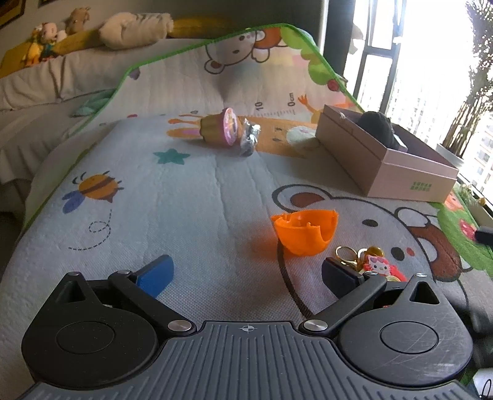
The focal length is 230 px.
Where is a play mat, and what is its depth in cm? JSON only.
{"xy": [184, 196], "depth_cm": 21.1}
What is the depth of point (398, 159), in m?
0.23
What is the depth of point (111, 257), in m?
0.14
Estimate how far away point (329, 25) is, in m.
0.89
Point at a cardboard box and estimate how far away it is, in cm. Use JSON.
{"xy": [385, 157], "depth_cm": 22.5}
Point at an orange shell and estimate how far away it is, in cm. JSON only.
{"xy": [303, 233], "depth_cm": 15.1}
